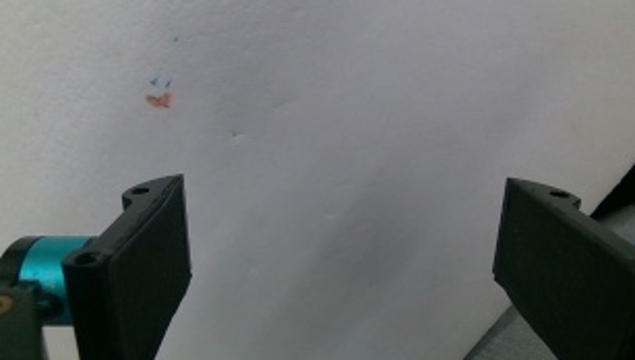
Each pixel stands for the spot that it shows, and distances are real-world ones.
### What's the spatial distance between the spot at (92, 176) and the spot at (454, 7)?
14.1 centimetres

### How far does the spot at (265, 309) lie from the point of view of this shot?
It's 17.2 centimetres away.

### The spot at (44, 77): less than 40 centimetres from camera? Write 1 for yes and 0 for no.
1

